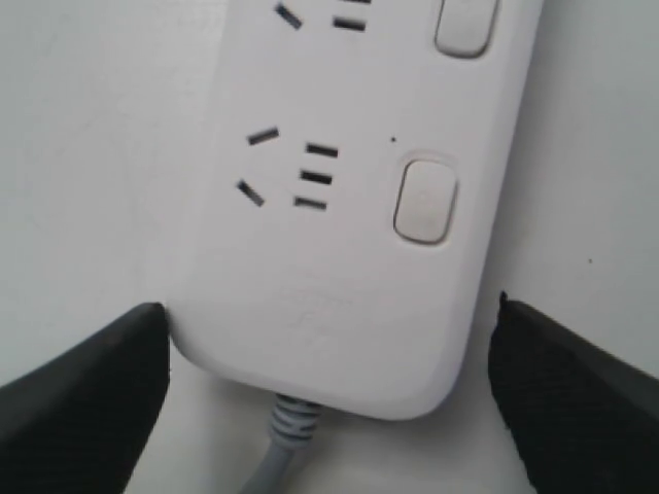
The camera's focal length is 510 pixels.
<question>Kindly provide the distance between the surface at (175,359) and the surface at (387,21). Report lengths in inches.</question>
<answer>4 inches.</answer>
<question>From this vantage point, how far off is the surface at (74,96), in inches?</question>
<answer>6 inches.</answer>
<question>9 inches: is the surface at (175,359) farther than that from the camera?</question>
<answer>No.</answer>
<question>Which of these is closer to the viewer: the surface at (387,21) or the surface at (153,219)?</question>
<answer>The surface at (387,21).</answer>
